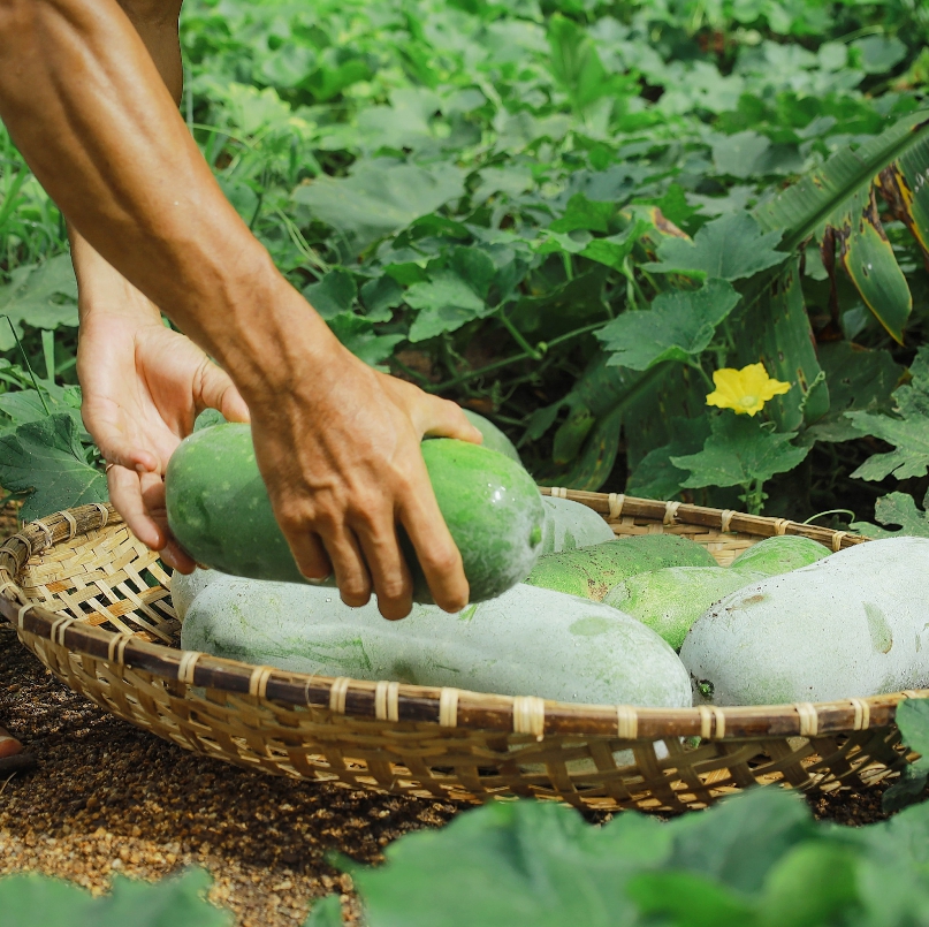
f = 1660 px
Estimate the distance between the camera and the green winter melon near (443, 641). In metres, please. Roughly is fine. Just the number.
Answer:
0.99
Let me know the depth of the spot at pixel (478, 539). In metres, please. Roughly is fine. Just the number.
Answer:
0.87
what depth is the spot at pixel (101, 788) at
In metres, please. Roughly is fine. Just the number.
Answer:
0.99
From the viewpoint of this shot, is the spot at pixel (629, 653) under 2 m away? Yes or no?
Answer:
yes
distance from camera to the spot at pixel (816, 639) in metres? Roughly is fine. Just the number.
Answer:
0.97
